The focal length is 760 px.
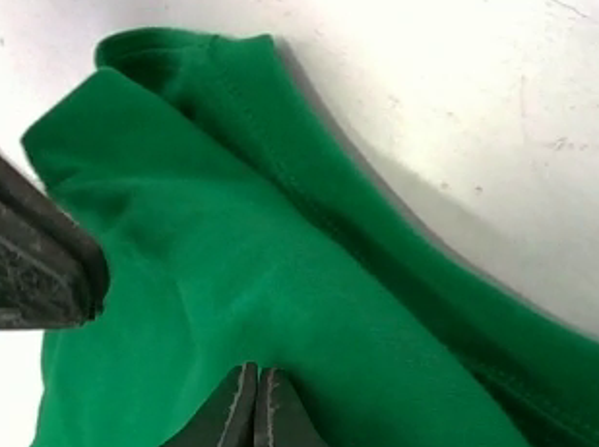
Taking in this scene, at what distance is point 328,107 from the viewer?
0.195 meters

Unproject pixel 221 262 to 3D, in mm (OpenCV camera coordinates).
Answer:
(-17, 9, 163)

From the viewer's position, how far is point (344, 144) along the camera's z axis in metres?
0.192

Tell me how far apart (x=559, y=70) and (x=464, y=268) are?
4.5 centimetres

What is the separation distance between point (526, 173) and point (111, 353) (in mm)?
140

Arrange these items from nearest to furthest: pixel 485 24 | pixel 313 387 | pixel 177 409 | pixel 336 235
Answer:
pixel 313 387 < pixel 485 24 < pixel 336 235 < pixel 177 409

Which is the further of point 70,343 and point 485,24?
point 70,343

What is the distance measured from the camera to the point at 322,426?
135 mm

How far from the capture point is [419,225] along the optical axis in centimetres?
17.5

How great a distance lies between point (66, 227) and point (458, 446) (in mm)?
84

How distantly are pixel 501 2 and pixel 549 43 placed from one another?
1.4 centimetres

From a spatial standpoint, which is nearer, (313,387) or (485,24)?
(313,387)

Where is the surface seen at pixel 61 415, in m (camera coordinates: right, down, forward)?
(-0.084, 0.068, 0.261)

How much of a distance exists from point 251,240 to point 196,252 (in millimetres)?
14

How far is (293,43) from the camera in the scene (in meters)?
0.203

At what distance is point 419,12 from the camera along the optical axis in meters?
0.172

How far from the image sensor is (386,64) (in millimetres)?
180

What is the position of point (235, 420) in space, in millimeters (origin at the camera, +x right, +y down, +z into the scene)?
(-10, 30, 112)

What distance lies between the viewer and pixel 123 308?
22.5 cm

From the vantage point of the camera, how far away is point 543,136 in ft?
0.496

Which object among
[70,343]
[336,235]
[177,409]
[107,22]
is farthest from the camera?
[107,22]

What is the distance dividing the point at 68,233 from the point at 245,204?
0.047m

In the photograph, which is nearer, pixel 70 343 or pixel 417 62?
pixel 417 62
